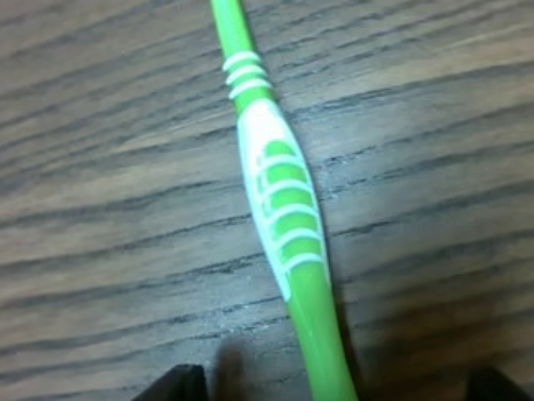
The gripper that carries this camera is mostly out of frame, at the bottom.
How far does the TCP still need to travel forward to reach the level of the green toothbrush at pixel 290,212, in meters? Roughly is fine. 0.02 meters
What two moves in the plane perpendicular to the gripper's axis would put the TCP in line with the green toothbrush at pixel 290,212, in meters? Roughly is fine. 0.01 meters to the left, 0.03 meters up
